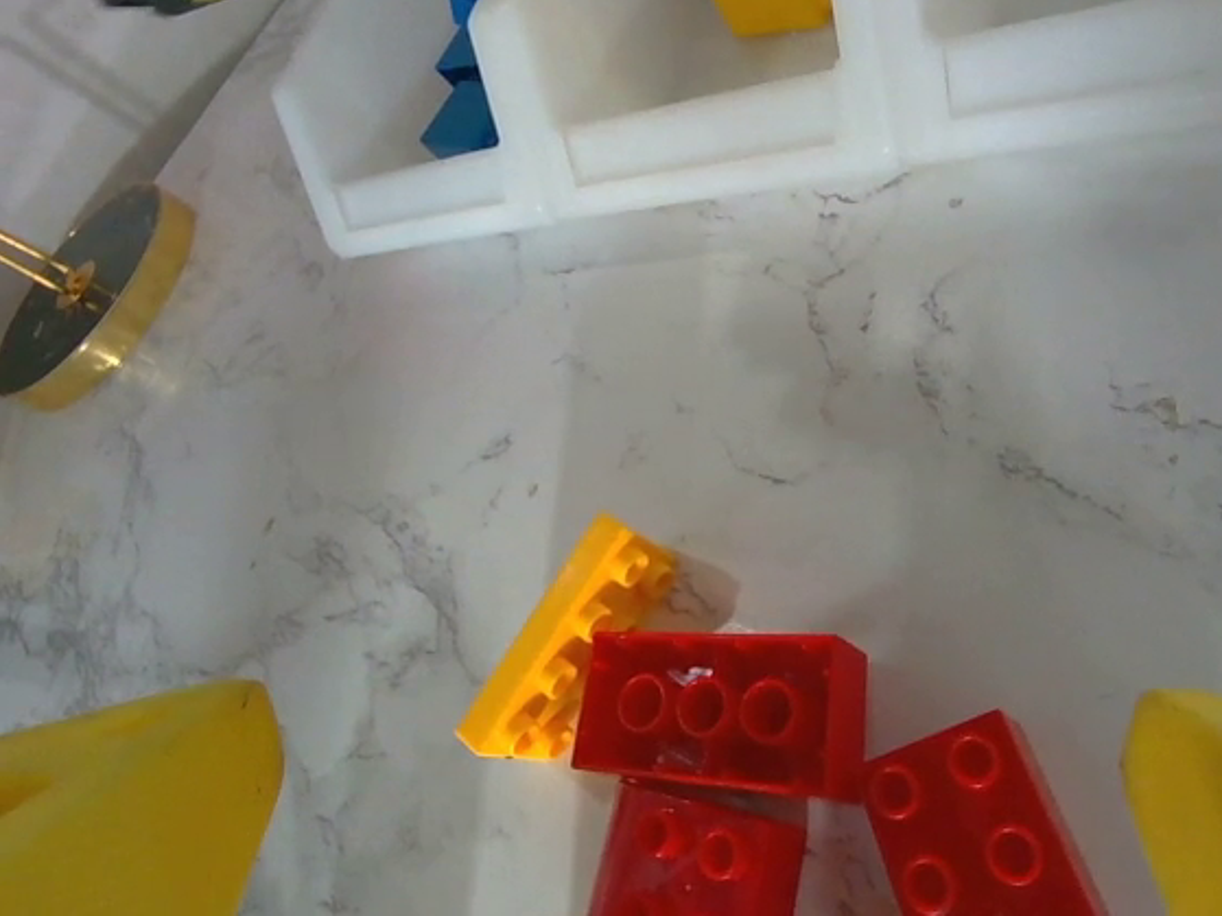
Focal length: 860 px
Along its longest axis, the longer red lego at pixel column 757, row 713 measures 0.067 m.
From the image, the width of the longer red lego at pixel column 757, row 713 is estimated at 0.031 m.
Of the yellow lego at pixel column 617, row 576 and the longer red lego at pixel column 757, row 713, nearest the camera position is the longer red lego.
